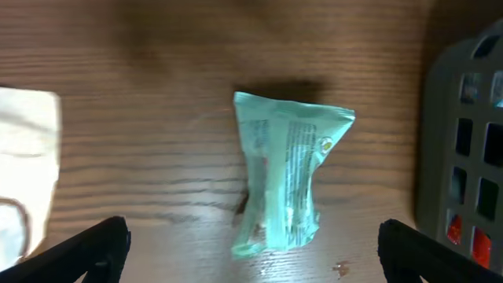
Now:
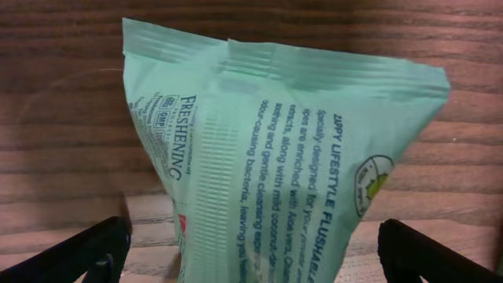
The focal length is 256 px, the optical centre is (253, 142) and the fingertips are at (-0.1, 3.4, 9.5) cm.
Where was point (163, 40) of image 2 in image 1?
[250, 99]
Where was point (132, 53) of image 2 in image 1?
[239, 105]
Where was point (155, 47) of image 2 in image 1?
[248, 102]
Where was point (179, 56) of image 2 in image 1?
[257, 105]
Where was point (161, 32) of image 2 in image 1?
[249, 96]
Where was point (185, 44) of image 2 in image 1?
[259, 101]
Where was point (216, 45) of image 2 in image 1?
[271, 101]
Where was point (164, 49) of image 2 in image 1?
[252, 103]
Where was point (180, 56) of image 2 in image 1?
[258, 105]
